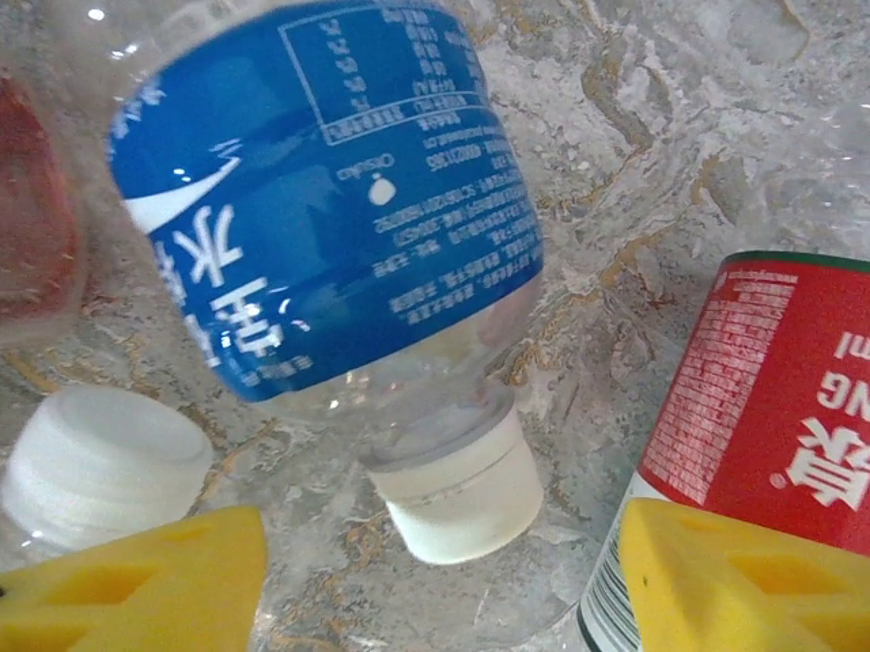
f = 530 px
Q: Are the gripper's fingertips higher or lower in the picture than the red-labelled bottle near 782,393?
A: Lower.
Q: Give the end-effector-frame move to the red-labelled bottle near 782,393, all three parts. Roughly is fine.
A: 0.06 meters right, then 0.02 meters up, then 0.01 meters forward.
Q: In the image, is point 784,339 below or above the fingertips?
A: Above.
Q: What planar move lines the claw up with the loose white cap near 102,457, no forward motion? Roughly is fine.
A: 0.06 meters left, then 0.01 meters up.
